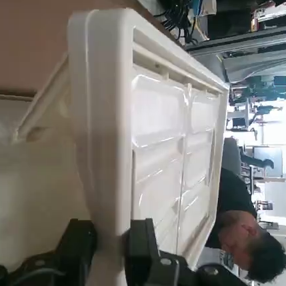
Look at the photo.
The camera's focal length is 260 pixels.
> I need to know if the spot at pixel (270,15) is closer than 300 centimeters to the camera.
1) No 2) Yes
1
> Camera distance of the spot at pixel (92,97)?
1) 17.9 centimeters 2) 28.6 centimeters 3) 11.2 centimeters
3
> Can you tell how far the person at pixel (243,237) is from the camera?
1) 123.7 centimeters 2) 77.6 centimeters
1
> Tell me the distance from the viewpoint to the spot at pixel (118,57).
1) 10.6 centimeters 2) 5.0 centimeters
1
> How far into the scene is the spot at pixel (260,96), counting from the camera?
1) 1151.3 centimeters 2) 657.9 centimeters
2
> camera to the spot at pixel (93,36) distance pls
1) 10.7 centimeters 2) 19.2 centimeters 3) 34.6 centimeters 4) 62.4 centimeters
1
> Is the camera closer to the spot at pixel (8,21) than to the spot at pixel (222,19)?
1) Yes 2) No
1
